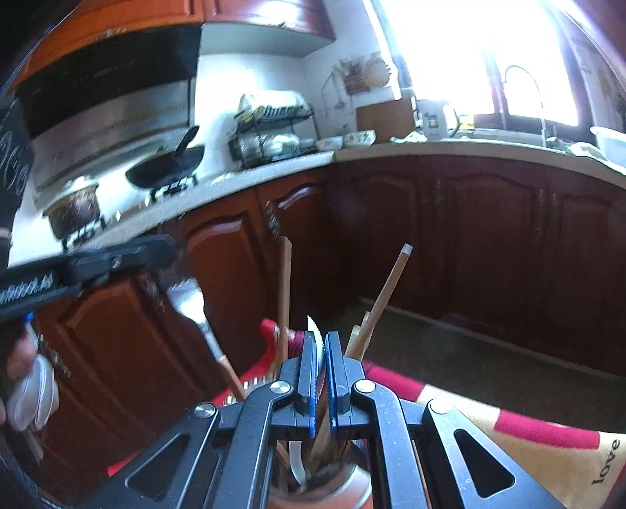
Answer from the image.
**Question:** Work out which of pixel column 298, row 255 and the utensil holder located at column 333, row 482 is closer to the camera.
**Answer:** the utensil holder located at column 333, row 482

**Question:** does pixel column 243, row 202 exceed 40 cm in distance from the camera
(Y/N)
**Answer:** Y

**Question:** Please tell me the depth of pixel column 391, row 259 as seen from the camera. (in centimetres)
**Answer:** 96.6 cm

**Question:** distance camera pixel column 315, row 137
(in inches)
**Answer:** 48.4 in

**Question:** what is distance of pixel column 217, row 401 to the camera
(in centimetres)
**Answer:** 33.1 cm

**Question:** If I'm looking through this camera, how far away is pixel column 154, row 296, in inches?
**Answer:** 21.6 in

